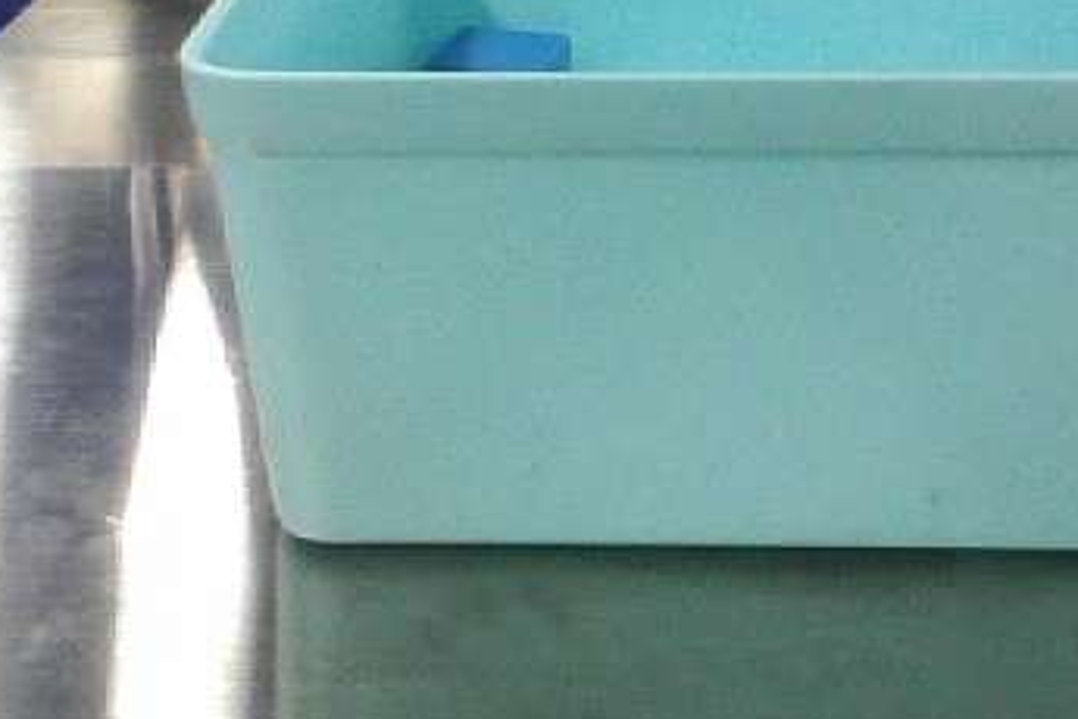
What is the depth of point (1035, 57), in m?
0.485
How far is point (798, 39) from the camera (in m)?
0.485
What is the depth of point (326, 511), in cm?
29.0
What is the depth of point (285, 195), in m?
0.259
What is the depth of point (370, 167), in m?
0.257
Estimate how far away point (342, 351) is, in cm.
27.4
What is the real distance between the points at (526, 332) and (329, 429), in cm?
4.1
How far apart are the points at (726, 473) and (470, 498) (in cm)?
4.8
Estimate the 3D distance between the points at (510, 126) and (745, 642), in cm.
11.7
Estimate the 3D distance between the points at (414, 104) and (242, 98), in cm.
2.8
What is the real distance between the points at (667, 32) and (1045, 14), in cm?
11.8
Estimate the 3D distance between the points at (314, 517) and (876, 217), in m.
0.120
